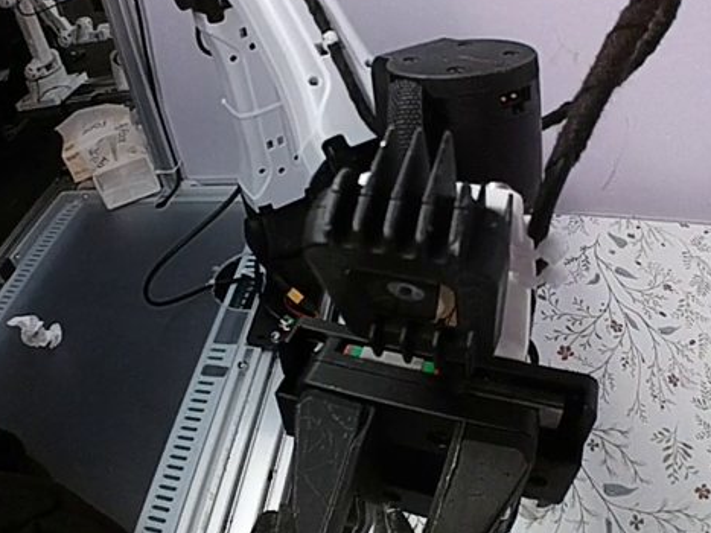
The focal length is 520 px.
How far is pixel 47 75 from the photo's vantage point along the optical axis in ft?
3.530

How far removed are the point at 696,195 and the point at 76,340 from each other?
35.36 inches

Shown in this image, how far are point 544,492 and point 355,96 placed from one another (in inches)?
8.55

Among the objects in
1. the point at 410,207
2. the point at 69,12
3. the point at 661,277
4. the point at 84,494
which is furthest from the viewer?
the point at 69,12

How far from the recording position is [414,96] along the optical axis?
0.171 metres

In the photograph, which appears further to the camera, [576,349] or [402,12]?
[402,12]

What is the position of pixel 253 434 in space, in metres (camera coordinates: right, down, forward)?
(-0.097, 0.162, 0.474)

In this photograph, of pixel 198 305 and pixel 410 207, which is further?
pixel 198 305

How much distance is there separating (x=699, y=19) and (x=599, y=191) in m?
0.294

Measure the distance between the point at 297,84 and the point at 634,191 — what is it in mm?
619

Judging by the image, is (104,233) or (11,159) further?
(11,159)

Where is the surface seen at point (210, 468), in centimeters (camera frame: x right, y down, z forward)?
(-13.4, 18.9, 44.8)

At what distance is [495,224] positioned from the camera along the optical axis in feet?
0.266

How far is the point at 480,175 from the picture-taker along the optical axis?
178 millimetres

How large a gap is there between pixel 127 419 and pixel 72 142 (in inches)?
21.85

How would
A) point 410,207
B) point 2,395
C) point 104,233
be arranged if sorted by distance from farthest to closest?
point 104,233 → point 2,395 → point 410,207

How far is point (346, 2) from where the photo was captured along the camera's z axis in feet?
1.904

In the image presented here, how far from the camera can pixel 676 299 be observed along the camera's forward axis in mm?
549

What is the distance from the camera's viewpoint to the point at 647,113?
2.009ft

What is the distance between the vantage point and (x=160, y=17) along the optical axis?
610mm

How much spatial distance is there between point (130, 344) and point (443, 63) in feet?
1.679

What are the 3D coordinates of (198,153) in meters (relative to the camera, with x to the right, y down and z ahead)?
(-0.239, -0.174, 0.758)

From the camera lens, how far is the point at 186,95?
2.271ft
